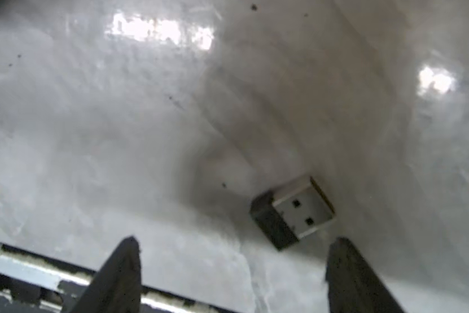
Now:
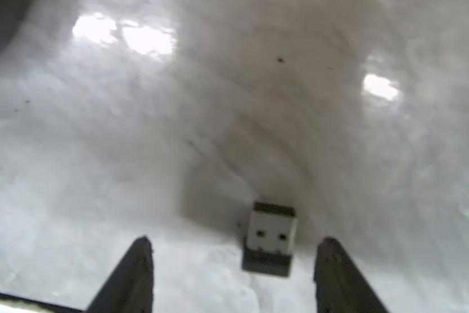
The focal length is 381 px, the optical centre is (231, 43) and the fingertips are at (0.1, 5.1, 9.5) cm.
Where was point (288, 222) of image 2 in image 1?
[275, 185]
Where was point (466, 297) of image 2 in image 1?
out of view
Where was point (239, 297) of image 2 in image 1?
[229, 262]
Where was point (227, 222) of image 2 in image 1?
[212, 183]
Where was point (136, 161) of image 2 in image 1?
[121, 116]
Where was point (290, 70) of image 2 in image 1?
[265, 18]
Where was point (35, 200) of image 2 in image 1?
[33, 155]
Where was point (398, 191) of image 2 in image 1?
[390, 152]
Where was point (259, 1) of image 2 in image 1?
out of view
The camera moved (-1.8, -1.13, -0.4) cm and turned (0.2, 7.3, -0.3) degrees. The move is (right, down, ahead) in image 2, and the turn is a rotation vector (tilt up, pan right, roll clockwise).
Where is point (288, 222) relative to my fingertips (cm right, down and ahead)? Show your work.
In image 1: (275, 185)
Lens distortion: small
With the camera's turn undone = (275, 185) rotated by (-0.2, -7.3, 0.3) degrees = (226, 186)
Shift in x = 226 - 288 = -62 px
Pixels from centre = 226 - 231 = -5 px
Depth = (focal length * move right - pixels from centre * move ahead) / shift = (381 * (-1.8) - (-5) * (-0.4)) / (-62) = (-685.8 - 2) / (-62) = -687.8 / (-62) = 11.1 cm
Right of the camera: about 1.7 cm
Down from the camera: about 4.9 cm
From the fingertips = (right, down, depth) - fingertips = (1.7, 4.9, 11.1) - (0.1, 5.1, 9.5) = (1.6, -0.2, 1.6) cm
Would closing now pinch that exact spot? no
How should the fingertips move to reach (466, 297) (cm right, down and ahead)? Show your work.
In image 1: out of view, so can't triangulate
Depth: about 11.2 cm
Right of the camera: about 6.9 cm
Down from the camera: about 7.0 cm
From the fingertips = (right, down, depth) - fingertips = (6.9, 7.0, 11.2) - (0.1, 5.1, 9.5) = (6.8, 1.9, 1.7) cm
Would closing now pinch that exact spot? no
